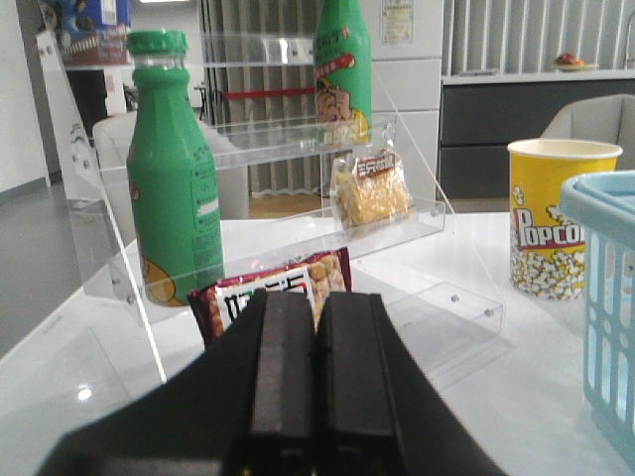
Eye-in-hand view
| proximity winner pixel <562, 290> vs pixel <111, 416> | pixel <111, 416> |
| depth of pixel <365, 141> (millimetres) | 559 |
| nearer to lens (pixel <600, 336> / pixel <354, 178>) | pixel <600, 336> |
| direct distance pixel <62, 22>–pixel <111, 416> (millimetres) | 455 |
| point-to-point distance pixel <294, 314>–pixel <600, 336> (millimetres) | 345 |
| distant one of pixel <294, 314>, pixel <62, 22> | pixel <62, 22> |
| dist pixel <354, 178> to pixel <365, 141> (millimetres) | 81 |
